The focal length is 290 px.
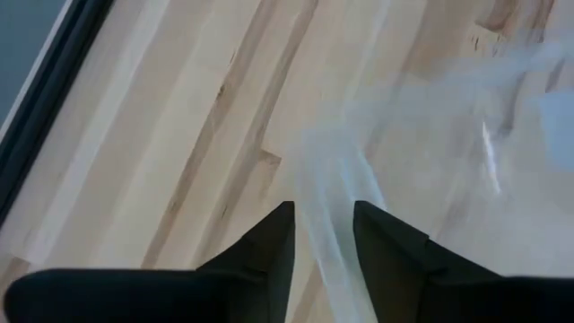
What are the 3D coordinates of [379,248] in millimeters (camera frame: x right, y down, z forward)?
(24, 23, 78)

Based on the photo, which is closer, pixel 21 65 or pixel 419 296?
pixel 419 296

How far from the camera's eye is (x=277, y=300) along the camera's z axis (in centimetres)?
7.1

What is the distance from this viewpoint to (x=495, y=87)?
316 millimetres

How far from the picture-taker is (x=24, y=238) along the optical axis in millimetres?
287

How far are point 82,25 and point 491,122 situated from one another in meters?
0.44

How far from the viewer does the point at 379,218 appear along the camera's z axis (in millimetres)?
87

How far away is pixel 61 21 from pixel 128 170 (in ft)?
0.53

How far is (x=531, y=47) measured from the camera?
0.32 metres

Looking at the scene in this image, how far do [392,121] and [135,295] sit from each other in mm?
308

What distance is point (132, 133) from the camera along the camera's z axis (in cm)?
29.8

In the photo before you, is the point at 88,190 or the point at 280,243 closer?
the point at 280,243

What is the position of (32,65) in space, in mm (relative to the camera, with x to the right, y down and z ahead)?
(-262, -102, 293)

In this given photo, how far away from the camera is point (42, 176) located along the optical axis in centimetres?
29.2

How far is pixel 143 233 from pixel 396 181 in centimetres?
26.7

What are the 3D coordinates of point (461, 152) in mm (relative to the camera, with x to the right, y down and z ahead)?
(185, -14, 310)

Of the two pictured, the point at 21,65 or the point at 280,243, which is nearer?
the point at 280,243

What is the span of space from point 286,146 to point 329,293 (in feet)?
0.52

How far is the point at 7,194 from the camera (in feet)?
0.93

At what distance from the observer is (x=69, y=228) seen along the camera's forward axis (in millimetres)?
289

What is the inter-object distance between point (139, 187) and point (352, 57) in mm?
261
